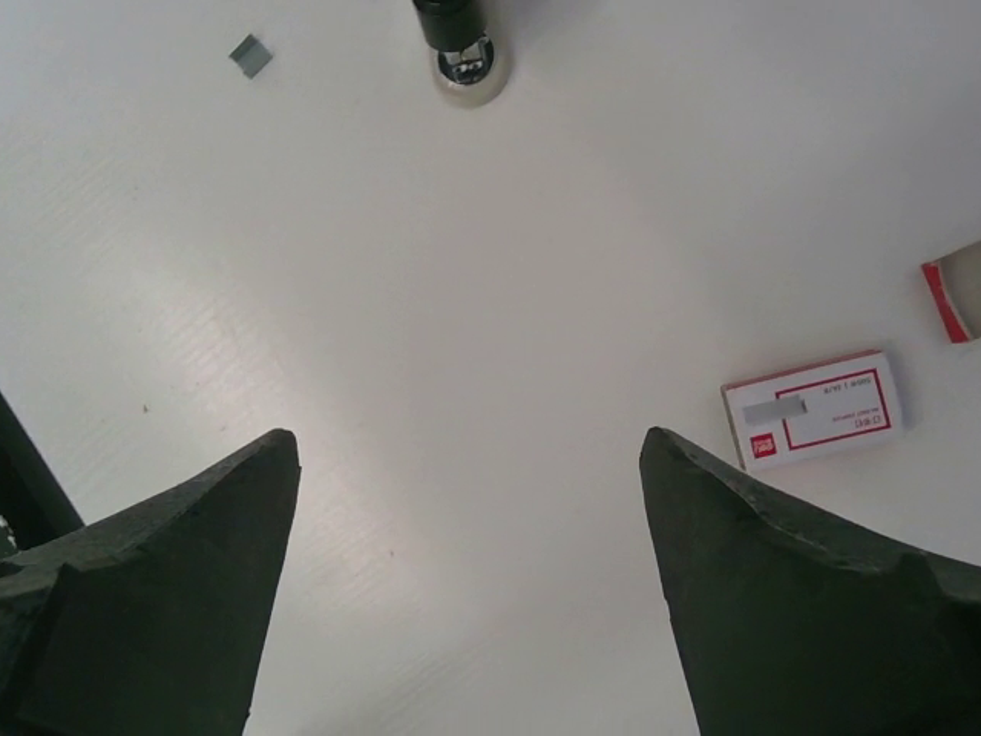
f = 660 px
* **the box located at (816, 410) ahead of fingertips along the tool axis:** 3.3 inches
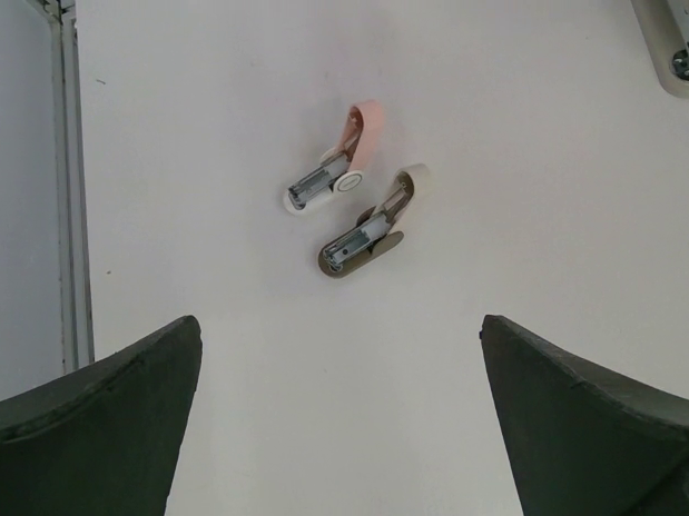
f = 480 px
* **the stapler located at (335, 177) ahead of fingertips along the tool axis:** 8.1 inches
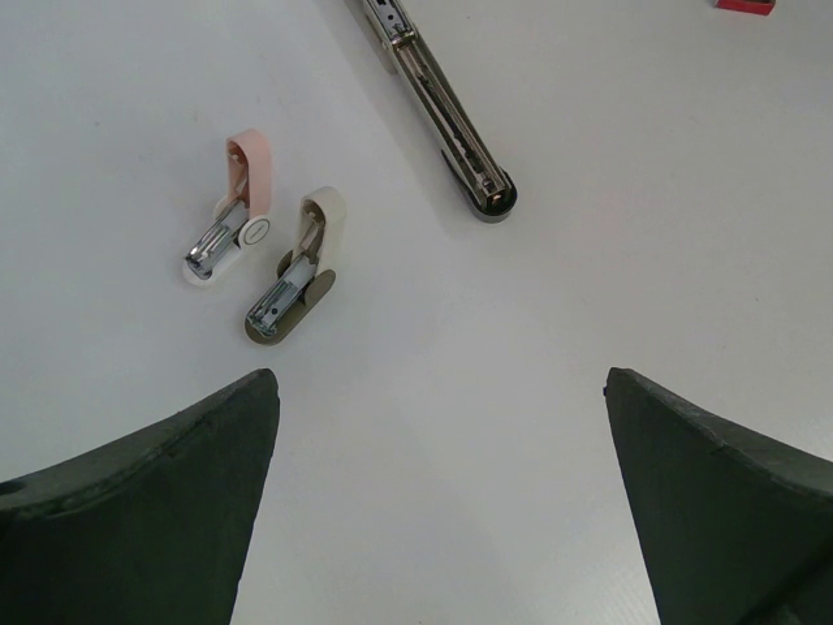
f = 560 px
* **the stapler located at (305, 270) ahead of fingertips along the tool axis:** 6.3 inches
